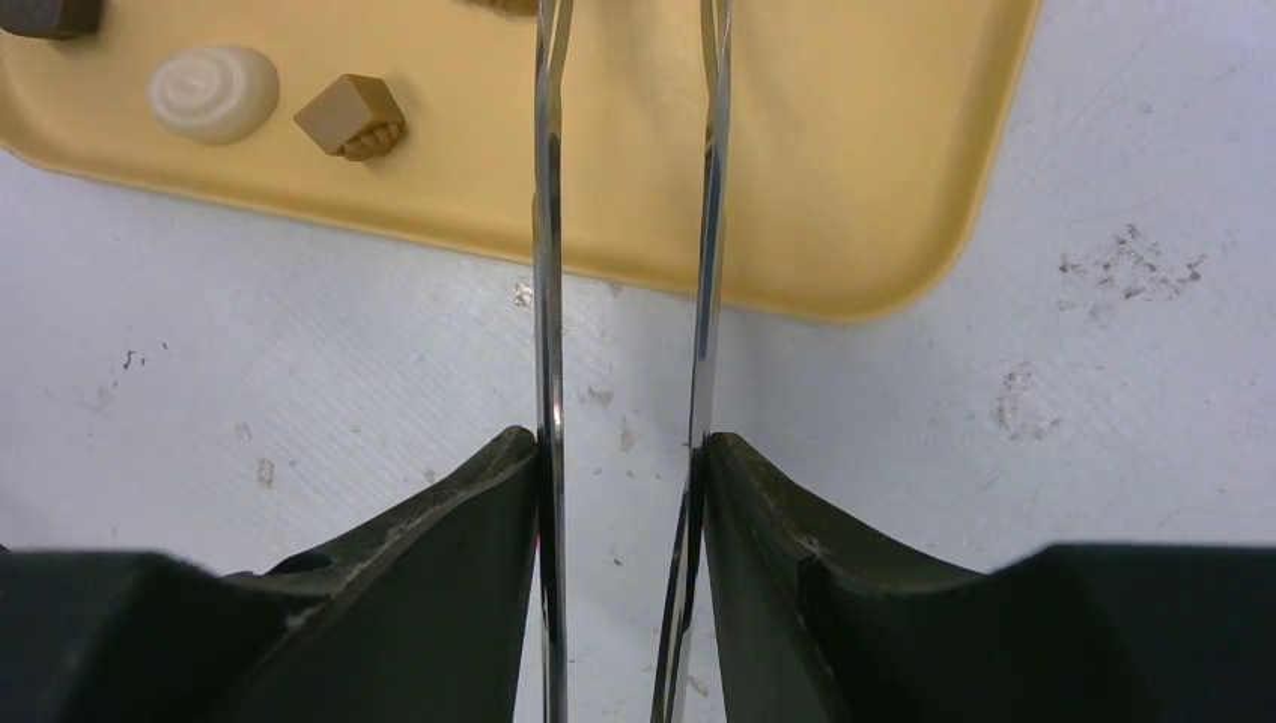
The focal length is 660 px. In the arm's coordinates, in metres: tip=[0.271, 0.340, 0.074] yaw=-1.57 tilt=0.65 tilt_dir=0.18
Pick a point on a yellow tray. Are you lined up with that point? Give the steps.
Yellow tray: pixel (874, 79)
Going straight down, the gripper lands at: (648, 374)
Gap right in the picture ≈ 0.062 m
Gap up in the picture ≈ 0.086 m
Picture right, in the arm's axes = (cos(yaw), sin(yaw)) = (cos(-1.57), sin(-1.57)) = (0.001, -1.000)
Picture up, in the arm's axes = (-sin(yaw), cos(yaw)) = (1.000, 0.001)
Move = gap right × picture right + gap up × picture up = 0.062 × (0.001, -1.000) + 0.086 × (1.000, 0.001) = (0.086, -0.062) m
New position = tip + move = (0.271, 0.340) + (0.086, -0.062) = (0.357, 0.278) m
Distance to move = √(0.086² + (-0.062)²) = 0.106 m
Lined up (within 0.02 m)? 0.106 ≥ 0.02, so no
